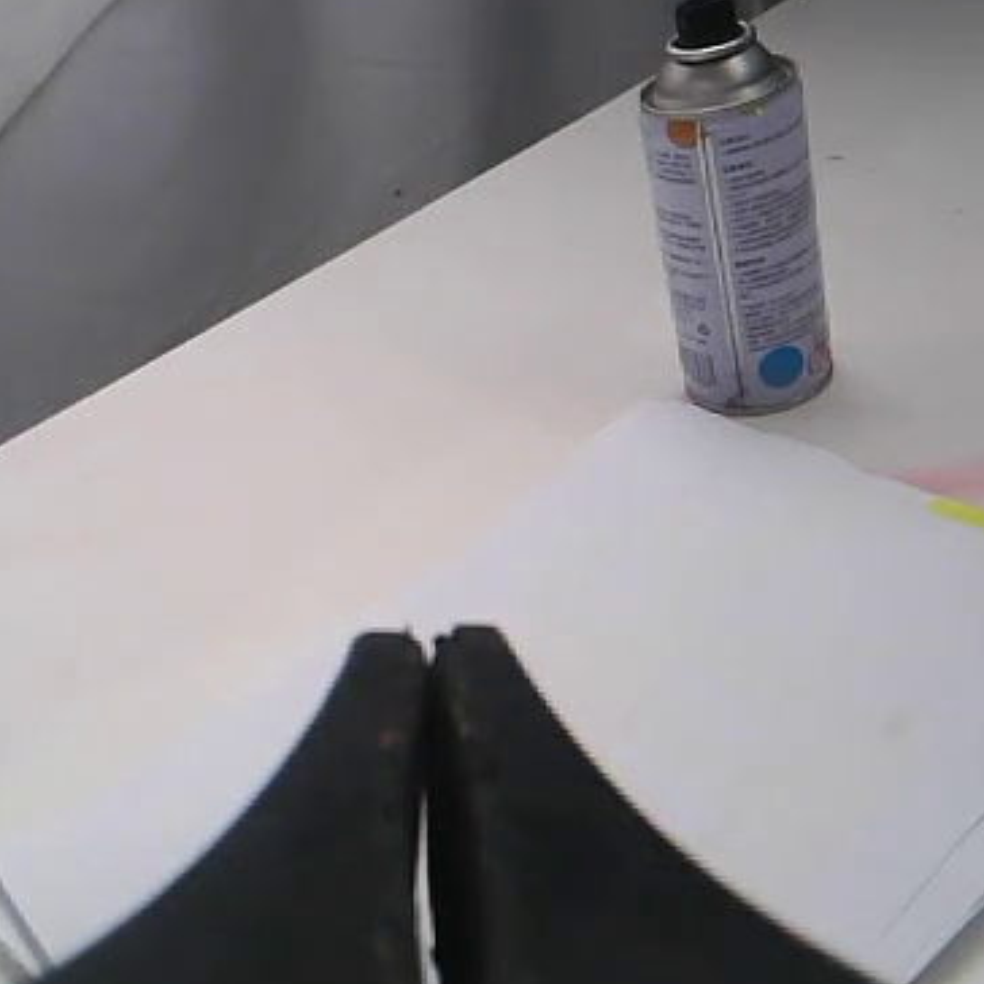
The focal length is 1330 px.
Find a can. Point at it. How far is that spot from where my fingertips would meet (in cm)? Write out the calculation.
Where the fingertips would meet: at (435, 778), depth ≈ 12.0 cm
Can: at (736, 241), depth ≈ 49.6 cm
Forward = object depth − fingertip depth = 49.6 − 12.0 = 37.6 cm
Right of the fingertips ≈ 11.7 cm
Down from the fingertips ≈ -9.9 cm
Distance = √(forward² + right² + down²) = √(37.6² + 11.7² + (-9.9)²) = 40.6 cm
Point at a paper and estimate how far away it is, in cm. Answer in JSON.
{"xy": [747, 674], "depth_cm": 41.2}
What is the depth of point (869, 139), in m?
0.730
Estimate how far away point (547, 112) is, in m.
1.187
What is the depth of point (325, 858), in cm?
7.8
